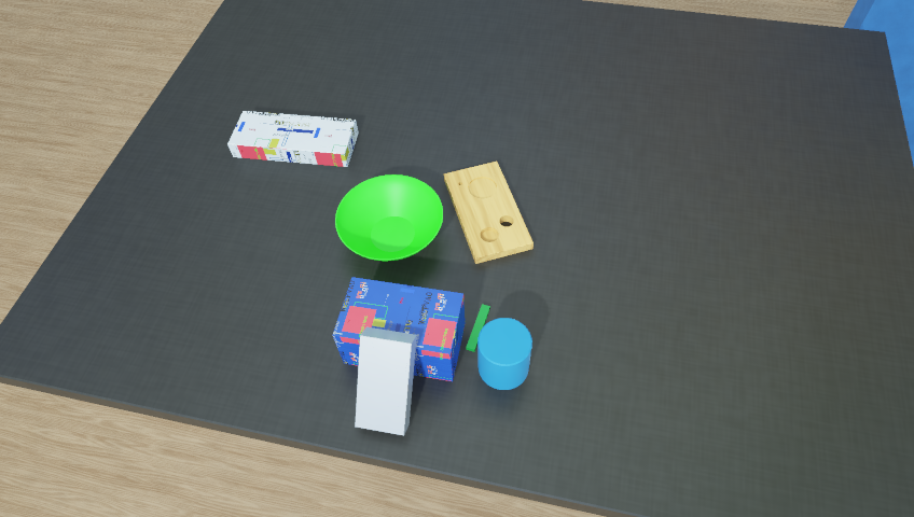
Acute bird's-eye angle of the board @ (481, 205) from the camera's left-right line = 74 degrees
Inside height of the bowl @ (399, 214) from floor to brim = 0.039m
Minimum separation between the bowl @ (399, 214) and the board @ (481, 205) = 0.034m
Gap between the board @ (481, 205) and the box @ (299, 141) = 0.140m
